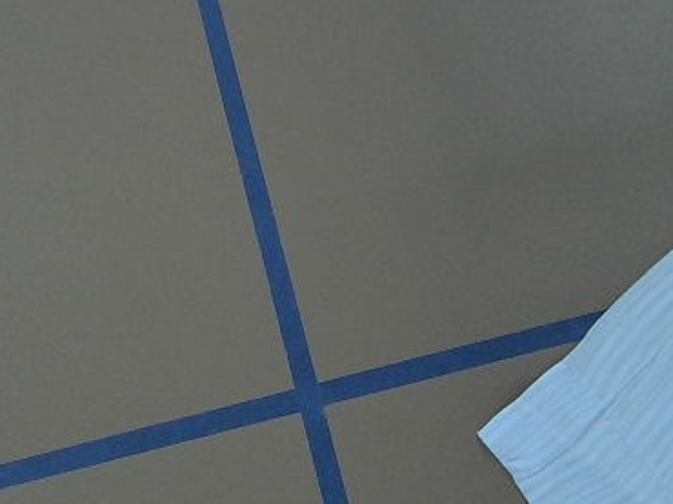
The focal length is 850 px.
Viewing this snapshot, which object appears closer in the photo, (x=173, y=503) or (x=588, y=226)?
(x=173, y=503)

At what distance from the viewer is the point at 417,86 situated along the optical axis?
395 mm

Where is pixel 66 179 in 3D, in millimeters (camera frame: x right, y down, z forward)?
(-124, -33, 379)

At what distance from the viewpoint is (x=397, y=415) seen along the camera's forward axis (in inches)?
14.20

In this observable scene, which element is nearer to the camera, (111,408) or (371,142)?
(111,408)

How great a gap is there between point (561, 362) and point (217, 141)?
7.05 inches

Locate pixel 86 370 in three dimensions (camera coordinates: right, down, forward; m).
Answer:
(-0.108, 0.051, 0.360)

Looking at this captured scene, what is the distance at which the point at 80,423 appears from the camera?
355 millimetres

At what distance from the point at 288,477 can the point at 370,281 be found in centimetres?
9.0

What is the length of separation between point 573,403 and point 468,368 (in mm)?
45

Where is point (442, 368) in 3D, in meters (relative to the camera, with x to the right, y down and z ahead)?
(0.045, 0.049, 0.366)

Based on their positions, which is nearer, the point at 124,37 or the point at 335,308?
the point at 335,308

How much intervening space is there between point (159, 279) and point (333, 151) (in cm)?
9.8

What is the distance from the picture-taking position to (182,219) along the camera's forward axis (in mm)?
377

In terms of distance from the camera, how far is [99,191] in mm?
378

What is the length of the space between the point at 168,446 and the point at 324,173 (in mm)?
138

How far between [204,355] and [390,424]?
8.4cm

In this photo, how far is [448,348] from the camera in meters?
0.368

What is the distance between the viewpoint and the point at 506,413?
36.0 cm

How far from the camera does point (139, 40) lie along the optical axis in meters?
0.396

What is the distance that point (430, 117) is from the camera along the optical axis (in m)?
0.392
